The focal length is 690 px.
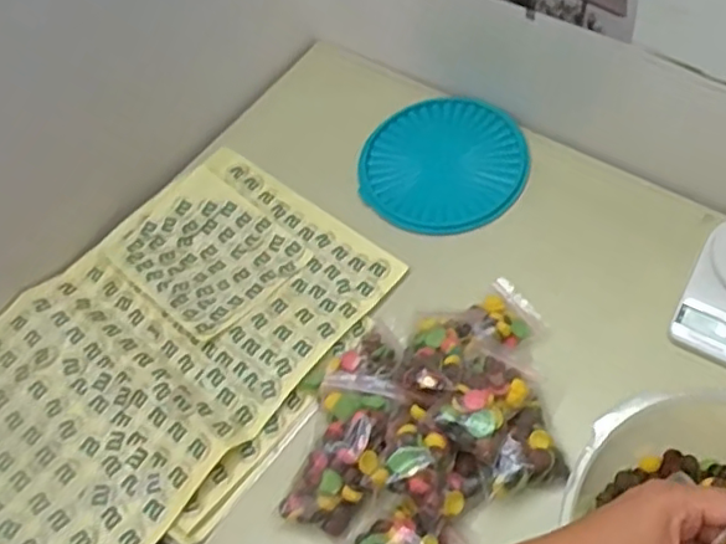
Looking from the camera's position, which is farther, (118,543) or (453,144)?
(453,144)

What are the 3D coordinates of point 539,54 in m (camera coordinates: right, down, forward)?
(0.221, -0.273, 0.826)

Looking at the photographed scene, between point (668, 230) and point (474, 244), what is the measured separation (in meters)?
0.22

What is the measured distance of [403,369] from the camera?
2.239 ft

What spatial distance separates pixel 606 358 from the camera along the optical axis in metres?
0.69

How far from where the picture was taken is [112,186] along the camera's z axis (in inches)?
36.00

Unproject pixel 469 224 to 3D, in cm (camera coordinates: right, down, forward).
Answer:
(12.9, -5.7, 80.9)

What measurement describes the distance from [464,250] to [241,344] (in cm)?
26.1

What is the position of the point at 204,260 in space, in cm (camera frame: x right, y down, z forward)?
(-17.6, -1.7, 85.0)

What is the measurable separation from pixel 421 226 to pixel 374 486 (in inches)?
12.07

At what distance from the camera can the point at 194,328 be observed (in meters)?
0.79

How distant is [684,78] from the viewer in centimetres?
70.9

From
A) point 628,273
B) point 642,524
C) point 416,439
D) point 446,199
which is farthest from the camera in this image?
point 446,199

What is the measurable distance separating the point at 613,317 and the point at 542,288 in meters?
0.08

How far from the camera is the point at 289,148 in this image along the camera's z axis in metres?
1.04

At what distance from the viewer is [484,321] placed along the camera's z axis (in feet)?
2.34

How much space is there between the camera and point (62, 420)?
0.76 m

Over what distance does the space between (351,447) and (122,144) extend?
0.49 m

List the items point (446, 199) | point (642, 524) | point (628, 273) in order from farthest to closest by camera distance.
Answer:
1. point (446, 199)
2. point (628, 273)
3. point (642, 524)

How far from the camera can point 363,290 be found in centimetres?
78.9

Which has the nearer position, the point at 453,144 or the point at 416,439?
the point at 416,439

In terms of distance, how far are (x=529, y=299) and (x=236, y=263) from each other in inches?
13.28
